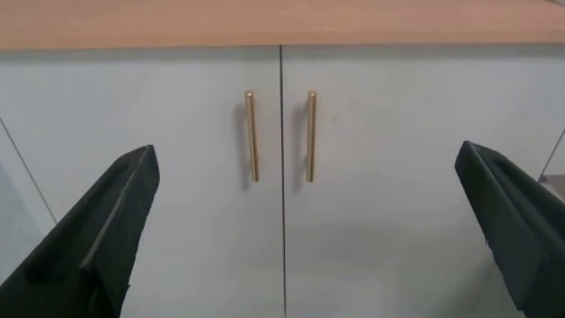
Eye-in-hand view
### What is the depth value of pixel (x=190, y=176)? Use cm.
62.7

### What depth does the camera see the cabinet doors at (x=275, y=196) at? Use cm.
66.1

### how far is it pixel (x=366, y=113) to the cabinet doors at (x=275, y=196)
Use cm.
20.5

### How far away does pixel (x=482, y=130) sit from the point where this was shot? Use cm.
57.9

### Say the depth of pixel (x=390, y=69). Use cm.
51.5

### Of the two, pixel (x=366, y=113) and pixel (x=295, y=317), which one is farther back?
pixel (x=295, y=317)

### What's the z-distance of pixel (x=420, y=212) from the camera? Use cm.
69.0

